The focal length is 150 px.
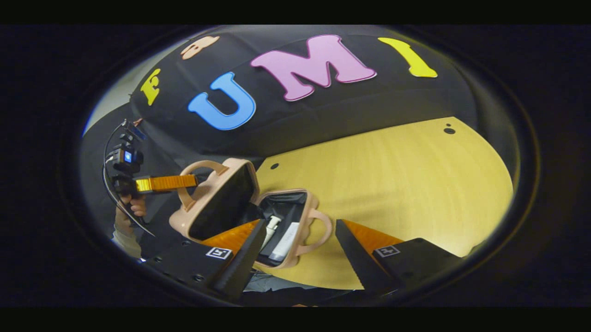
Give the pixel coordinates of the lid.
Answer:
(221, 196)

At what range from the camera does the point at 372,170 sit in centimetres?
41.6

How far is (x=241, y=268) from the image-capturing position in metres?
0.069

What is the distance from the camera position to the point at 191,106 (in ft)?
1.646

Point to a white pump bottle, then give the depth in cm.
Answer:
(272,224), 40.0 cm

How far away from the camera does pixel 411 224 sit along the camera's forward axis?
22.8cm

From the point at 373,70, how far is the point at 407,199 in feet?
1.520

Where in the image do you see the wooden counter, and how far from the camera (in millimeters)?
[392, 184], 336 millimeters

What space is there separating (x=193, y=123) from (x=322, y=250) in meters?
0.810

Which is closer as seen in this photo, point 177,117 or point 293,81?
point 293,81

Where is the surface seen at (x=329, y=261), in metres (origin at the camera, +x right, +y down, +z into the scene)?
(0.077, 0.240, 0.269)

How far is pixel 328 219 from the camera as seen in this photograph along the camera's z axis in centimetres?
34.3

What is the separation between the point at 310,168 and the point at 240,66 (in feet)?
1.813

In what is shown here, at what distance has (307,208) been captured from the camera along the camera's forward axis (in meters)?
0.347

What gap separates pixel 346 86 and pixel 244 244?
0.547 meters

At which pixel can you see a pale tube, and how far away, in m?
(286, 238), 0.340 m

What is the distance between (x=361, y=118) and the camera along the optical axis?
508 millimetres

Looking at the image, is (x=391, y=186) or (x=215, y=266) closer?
(x=215, y=266)

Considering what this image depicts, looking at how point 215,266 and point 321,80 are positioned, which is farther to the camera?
point 321,80

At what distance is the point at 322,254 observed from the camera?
294 millimetres

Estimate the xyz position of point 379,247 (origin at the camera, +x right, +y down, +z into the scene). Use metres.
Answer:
(0.060, 0.064, 0.079)

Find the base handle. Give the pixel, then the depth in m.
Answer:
[318,230], 0.352 m
